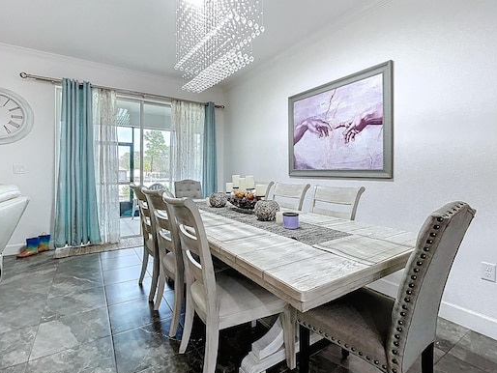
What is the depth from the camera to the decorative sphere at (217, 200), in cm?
246.9
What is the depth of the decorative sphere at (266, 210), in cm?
179.5
